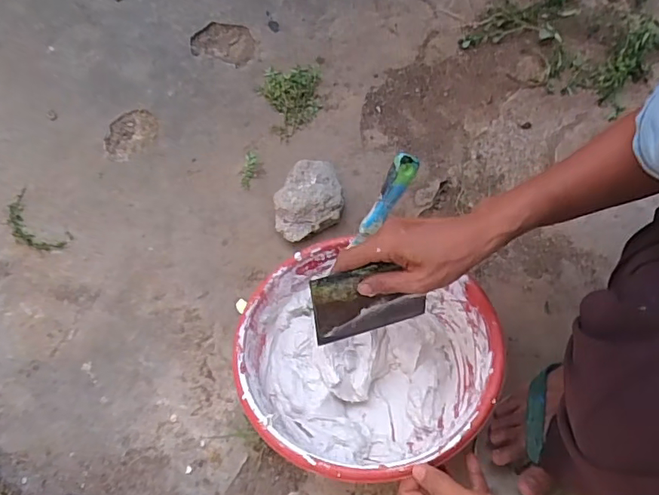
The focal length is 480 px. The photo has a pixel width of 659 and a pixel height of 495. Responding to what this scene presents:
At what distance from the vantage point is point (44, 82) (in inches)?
31.01

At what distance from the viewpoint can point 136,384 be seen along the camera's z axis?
572mm

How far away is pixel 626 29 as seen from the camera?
0.782 m

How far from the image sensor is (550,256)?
24.49 inches

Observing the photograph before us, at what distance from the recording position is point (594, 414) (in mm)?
201

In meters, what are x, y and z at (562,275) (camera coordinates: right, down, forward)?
(0.296, 0.036, 0.612)

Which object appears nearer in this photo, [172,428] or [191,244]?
[172,428]

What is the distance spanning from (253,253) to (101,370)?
0.232m

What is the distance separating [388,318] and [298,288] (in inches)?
4.97

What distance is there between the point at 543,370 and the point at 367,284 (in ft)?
0.822

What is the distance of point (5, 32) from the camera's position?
0.842 m

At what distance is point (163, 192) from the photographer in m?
0.695

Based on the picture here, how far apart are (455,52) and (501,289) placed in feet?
1.383

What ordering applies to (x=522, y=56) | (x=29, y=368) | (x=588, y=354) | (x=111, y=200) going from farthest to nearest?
(x=522, y=56) → (x=111, y=200) → (x=29, y=368) → (x=588, y=354)

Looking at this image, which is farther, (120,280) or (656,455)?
(120,280)

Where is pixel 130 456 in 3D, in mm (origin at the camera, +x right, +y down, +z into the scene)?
(-221, 231, 535)

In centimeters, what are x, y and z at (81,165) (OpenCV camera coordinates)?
(-36.9, -12.2, 71.9)

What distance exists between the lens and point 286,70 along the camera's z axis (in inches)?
31.06

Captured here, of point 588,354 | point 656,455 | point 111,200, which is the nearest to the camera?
point 656,455

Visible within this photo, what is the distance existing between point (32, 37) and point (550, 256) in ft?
2.974

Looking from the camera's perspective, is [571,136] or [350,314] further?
[571,136]

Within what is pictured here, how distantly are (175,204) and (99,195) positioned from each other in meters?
0.111

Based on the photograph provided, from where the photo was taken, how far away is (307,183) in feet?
2.034
